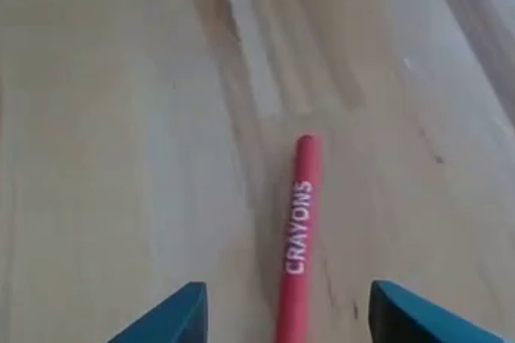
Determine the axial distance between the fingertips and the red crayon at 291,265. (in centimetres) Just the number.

3.3

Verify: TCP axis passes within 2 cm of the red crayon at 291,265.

yes

